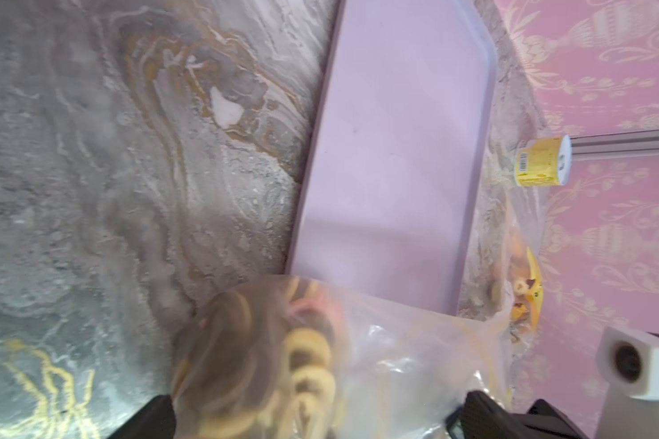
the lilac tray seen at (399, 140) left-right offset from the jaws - 7.5 centimeters right.
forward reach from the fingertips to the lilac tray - 23.1 centimeters.
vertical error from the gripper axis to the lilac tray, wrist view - 3.6 centimeters up.
